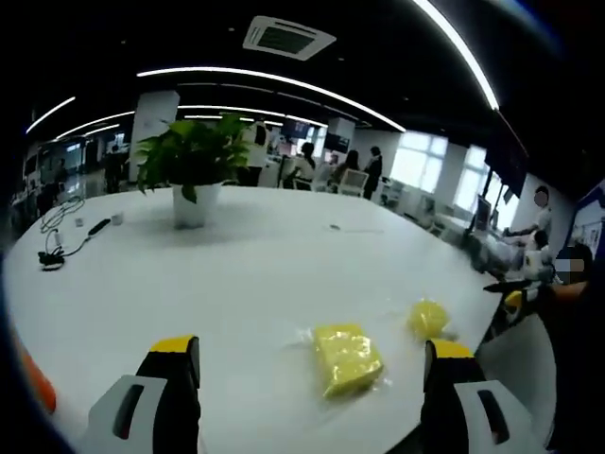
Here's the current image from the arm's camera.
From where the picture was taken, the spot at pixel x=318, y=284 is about 15.7 inches away.
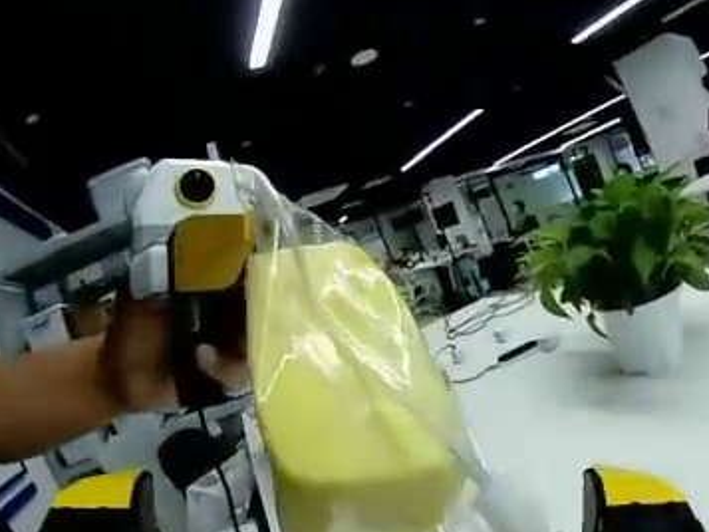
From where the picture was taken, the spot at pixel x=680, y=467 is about 12.6 inches away.
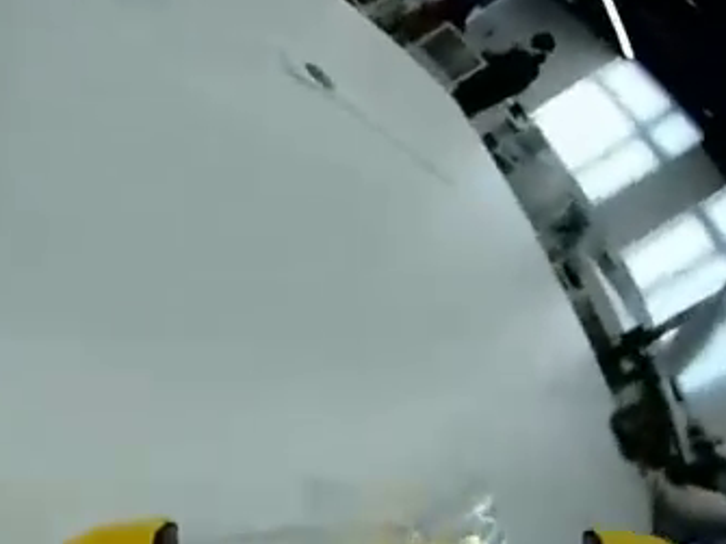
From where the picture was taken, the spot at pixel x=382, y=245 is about 13.3 inches away.
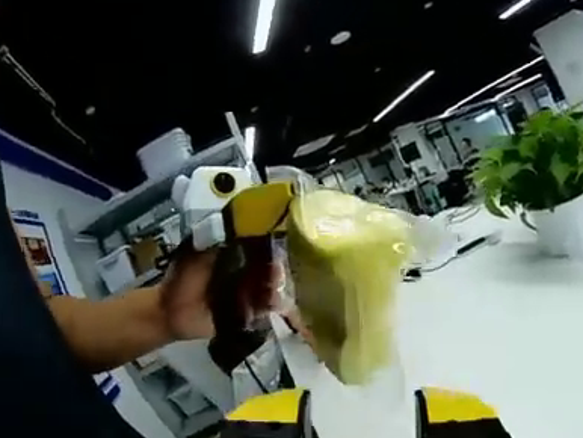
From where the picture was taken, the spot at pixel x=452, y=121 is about 197.0 inches away.
